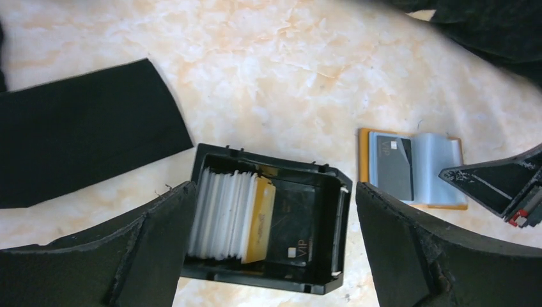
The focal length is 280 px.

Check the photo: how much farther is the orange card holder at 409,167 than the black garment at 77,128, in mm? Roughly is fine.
~82mm
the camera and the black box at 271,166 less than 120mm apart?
no
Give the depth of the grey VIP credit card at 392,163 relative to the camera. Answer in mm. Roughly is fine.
~378mm
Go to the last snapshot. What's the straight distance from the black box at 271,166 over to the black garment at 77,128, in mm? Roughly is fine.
~220mm
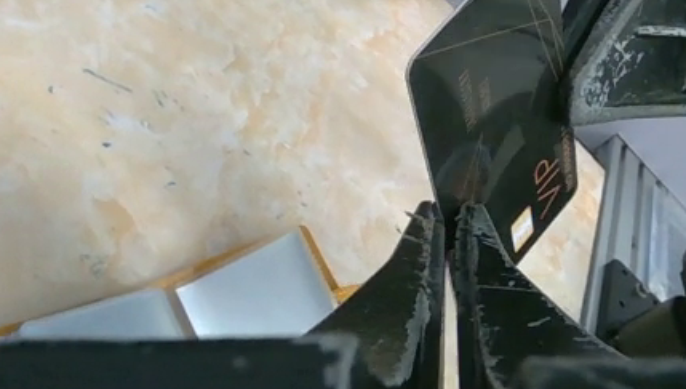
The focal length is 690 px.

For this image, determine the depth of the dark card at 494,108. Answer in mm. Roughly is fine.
~139mm
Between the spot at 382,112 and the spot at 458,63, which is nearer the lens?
the spot at 458,63
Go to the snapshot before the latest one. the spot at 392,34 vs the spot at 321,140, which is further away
the spot at 392,34
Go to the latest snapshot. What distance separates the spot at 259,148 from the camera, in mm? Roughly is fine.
~403mm
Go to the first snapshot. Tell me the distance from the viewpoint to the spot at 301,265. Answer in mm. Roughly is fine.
~329mm
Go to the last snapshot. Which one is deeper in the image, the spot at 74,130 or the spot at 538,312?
the spot at 74,130
